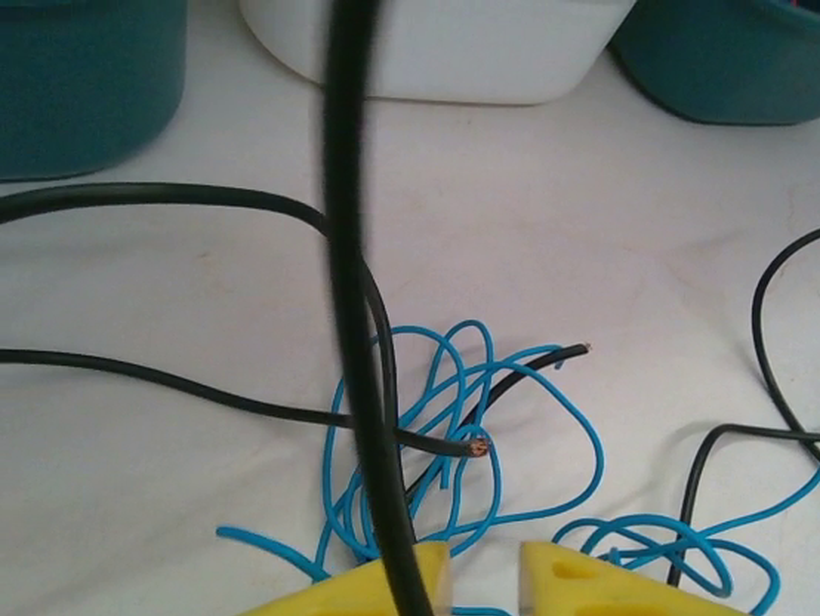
In the pointing direction, the distance still to close between the jaws and the dark teal plastic tray at (745, 62) is 8.1in.
With respect to the fingers, the dark teal plastic tray at (745, 62) is located on the right.
